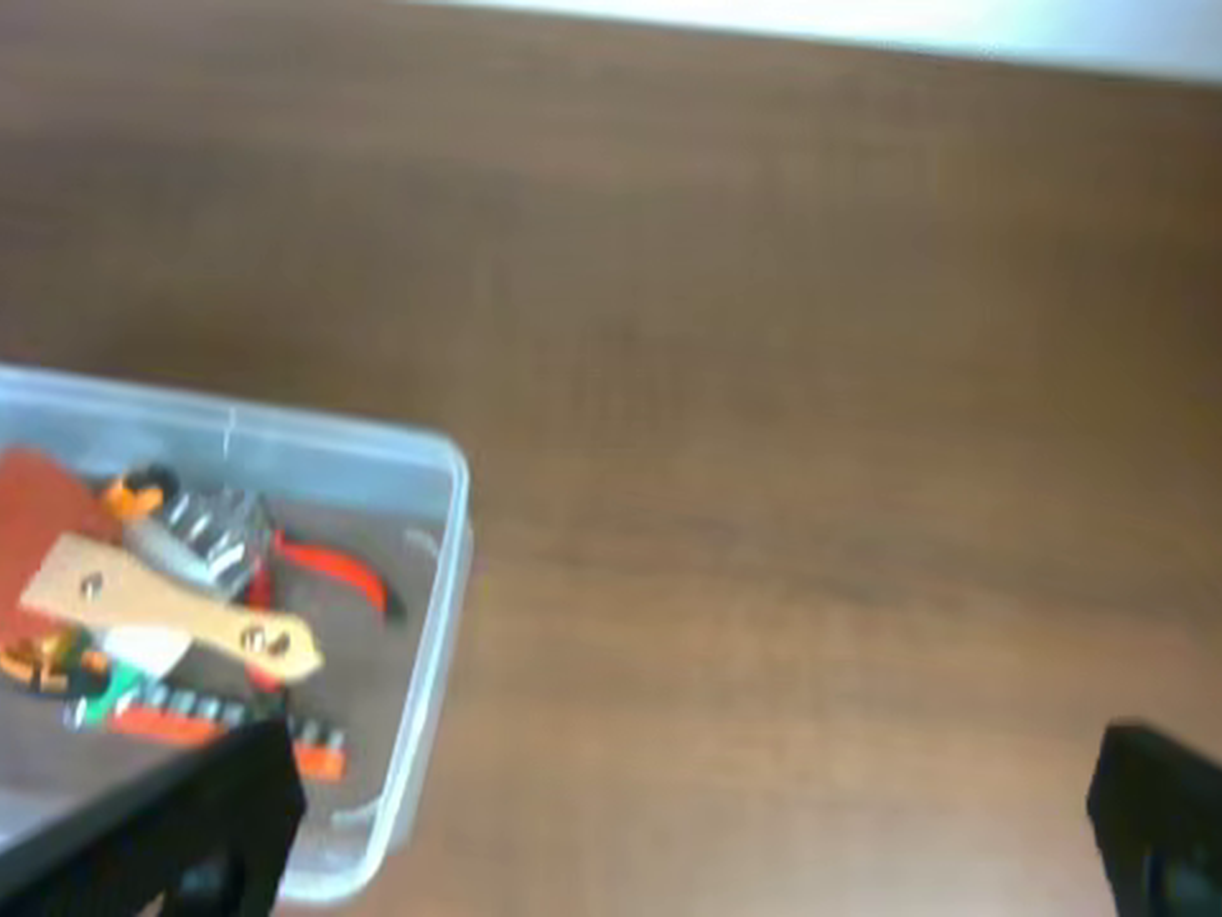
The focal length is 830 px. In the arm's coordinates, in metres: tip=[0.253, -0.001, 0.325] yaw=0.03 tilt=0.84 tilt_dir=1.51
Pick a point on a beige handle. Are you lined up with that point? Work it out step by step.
Beige handle: at (95, 587)
Going straight down, the gripper lands at: (619, 802)
Gap right in the image ≈ -0.235 m
Gap up in the image ≈ 0.084 m
Image right, in the arm's axes = (cos(yaw), sin(yaw)) = (cos(0.03), sin(0.03)) = (1.000, 0.030)
Image up, in the arm's axes = (-sin(yaw), cos(yaw)) = (-0.030, 1.000)
Move = gap right · image right + gap up · image up = -0.235 · (1.000, 0.030) + 0.084 · (-0.030, 1.000) = (-0.238, 0.077) m
Goal = tip + move = (0.253, -0.001) + (-0.238, 0.077) = (0.015, 0.076) m
Length of the move = √((-0.238)² + 0.077²) = 0.250 m
Lined up (within 0.02 m)? 0.250 ≥ 0.02, so no
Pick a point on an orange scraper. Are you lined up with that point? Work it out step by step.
Orange scraper: at (21, 569)
Going straight down, the gripper lands at: (619, 802)
Gap right in the image ≈ -0.271 m
Gap up in the image ≈ 0.092 m
Image right, in the arm's axes = (cos(yaw), sin(yaw)) = (cos(0.03), sin(0.03)) = (1.000, 0.030)
Image up, in the arm's axes = (-sin(yaw), cos(yaw)) = (-0.030, 1.000)
Move = gap right · image right + gap up · image up = -0.271 · (1.000, 0.030) + 0.092 · (-0.030, 1.000) = (-0.274, 0.084) m
Goal = tip + move = (0.253, -0.001) + (-0.274, 0.084) = (-0.021, 0.083) m
Length of the move = √((-0.274)² + 0.084²) = 0.287 m
Lined up (within 0.02 m)? 0.287 ≥ 0.02, so no
